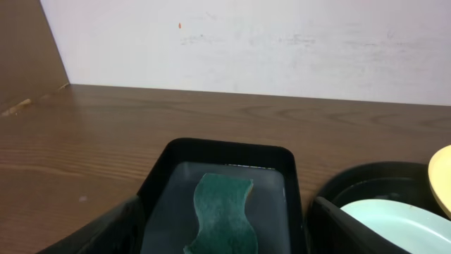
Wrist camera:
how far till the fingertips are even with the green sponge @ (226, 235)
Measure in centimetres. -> About 8.7 centimetres
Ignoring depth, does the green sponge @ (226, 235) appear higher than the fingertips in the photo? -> No
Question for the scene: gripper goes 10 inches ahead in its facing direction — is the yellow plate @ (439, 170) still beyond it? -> No
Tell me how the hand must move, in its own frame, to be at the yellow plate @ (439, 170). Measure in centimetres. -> Right by 29.1 centimetres, down by 11.7 centimetres, forward by 18.3 centimetres
